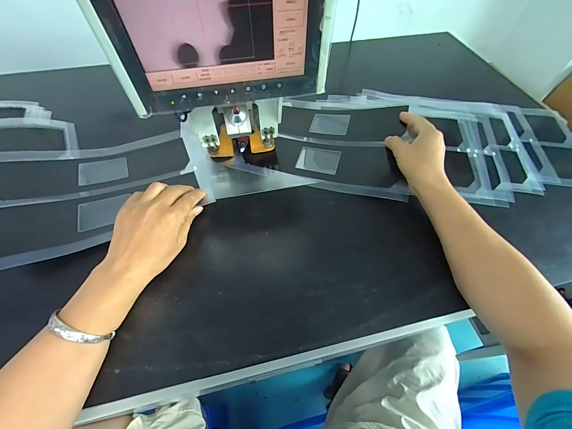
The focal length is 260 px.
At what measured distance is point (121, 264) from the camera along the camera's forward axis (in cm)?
29.2

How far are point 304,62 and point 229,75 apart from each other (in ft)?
0.275

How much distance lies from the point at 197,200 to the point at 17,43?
1.556 metres

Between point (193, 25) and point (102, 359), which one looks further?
point (102, 359)

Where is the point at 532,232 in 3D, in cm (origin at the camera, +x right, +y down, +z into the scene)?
(35.4, 2.5, 37.8)

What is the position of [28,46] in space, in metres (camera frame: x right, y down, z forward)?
(-1.189, -0.777, 1.216)

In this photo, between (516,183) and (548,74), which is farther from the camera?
(548,74)

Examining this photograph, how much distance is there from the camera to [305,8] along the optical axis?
24.7 cm

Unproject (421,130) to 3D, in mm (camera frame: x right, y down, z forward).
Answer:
(196, -121, 380)

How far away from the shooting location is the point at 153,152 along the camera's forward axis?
45.7 centimetres

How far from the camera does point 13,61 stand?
1244 mm

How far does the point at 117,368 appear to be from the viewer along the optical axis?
281 mm

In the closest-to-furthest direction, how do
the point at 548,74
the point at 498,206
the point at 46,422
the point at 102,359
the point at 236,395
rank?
the point at 46,422, the point at 102,359, the point at 498,206, the point at 236,395, the point at 548,74

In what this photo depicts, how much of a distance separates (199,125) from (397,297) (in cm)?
35.9

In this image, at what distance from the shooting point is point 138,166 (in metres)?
0.437

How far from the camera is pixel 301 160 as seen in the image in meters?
0.451

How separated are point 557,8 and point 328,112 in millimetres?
1288

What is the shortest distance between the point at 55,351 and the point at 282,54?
1.191ft

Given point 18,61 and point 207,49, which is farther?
point 18,61

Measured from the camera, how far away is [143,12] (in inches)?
8.93

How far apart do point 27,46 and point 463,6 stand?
210.2cm

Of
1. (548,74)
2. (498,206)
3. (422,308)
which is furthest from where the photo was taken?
(548,74)

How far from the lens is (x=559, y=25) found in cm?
104.2
